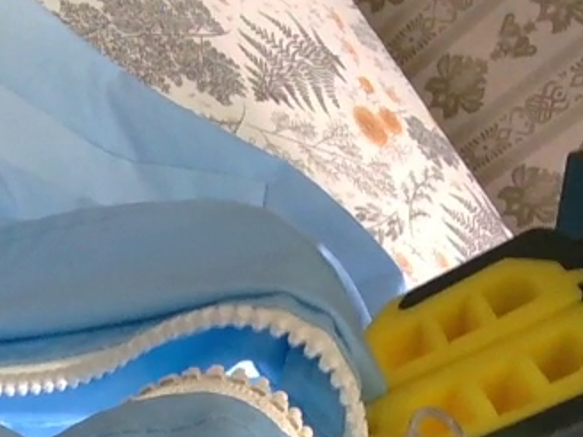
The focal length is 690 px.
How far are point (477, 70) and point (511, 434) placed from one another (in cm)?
66.5

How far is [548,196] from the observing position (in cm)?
72.1

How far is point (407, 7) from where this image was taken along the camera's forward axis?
30.00 inches

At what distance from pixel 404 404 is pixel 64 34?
266mm

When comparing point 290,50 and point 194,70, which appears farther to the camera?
point 290,50

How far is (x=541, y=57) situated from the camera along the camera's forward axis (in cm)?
69.8

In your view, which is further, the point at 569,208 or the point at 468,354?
the point at 569,208

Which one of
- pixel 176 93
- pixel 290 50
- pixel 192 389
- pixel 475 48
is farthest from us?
pixel 475 48

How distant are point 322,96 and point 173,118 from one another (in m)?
0.239

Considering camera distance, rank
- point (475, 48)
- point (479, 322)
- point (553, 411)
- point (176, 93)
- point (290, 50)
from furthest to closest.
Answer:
point (475, 48) → point (290, 50) → point (176, 93) → point (479, 322) → point (553, 411)

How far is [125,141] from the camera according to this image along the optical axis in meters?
0.337

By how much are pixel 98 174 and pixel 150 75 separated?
12.9cm

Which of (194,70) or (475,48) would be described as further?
(475,48)

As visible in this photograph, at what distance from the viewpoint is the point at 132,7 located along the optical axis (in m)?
0.457

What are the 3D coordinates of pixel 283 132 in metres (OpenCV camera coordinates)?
(-0.006, -0.060, 0.500)

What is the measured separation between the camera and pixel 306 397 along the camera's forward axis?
122 millimetres

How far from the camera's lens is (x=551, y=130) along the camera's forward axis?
0.706 meters

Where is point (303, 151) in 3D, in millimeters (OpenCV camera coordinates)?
(8, -46, 505)

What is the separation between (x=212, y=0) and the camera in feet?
1.748

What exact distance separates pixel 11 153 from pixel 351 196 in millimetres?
275

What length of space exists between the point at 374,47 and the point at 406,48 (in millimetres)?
83

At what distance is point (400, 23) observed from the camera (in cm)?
77.1

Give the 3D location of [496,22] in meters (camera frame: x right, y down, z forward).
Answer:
(0.205, -0.194, 0.715)
